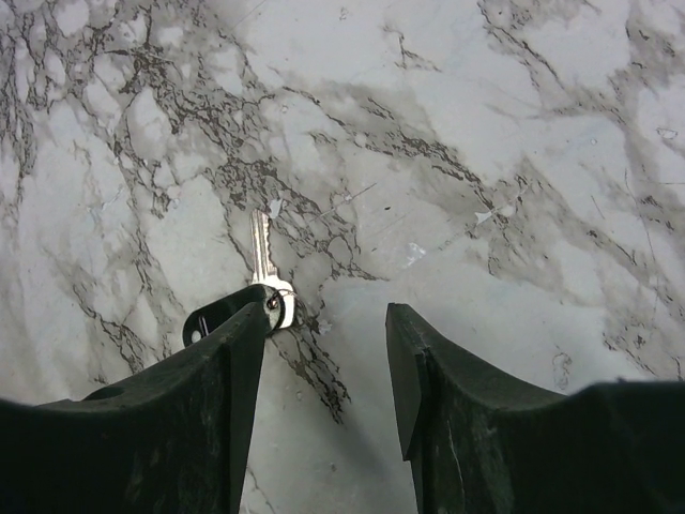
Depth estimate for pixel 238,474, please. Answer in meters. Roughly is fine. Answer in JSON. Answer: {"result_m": 0.11}
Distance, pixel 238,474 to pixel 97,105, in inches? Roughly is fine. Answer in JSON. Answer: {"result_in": 8}
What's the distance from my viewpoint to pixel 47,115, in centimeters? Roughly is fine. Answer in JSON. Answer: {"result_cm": 22}
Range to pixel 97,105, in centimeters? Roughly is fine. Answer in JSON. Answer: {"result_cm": 22}
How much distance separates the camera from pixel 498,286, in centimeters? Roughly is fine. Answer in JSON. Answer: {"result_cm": 16}
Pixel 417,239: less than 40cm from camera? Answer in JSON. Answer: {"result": true}
